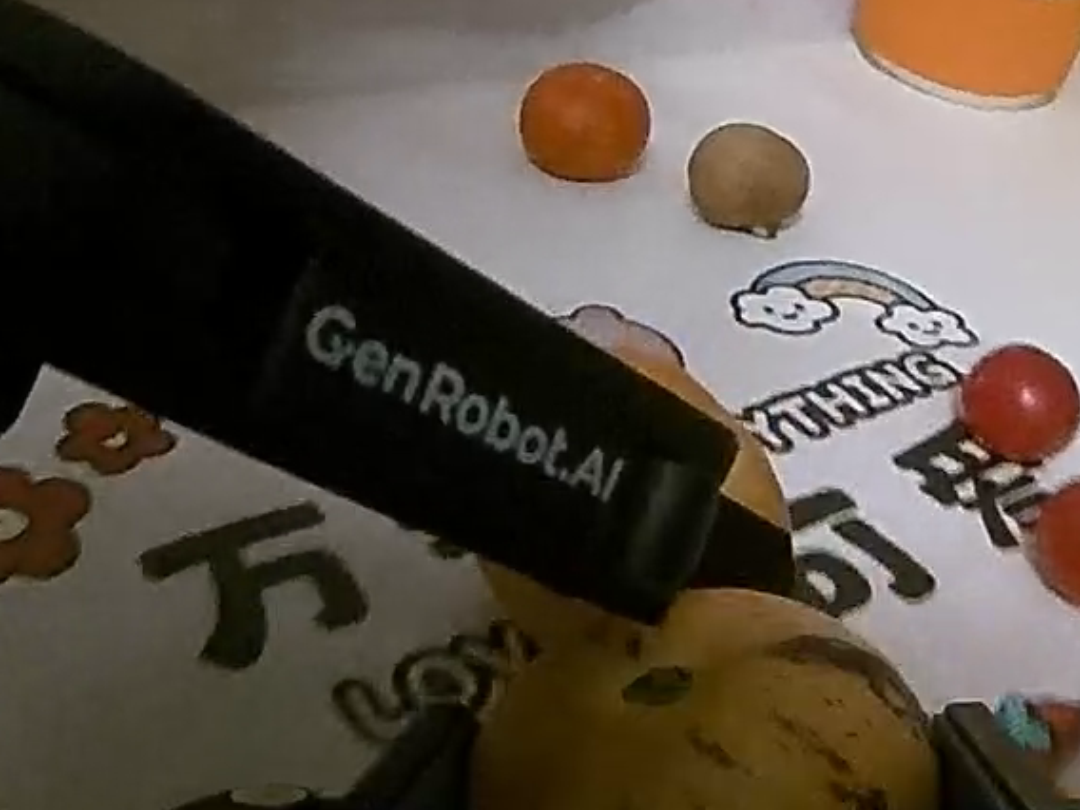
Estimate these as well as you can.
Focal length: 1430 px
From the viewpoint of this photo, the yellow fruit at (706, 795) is 11.5 cm away.
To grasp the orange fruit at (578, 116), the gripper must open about 3.3 cm.
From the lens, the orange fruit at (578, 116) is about 35.1 cm away.
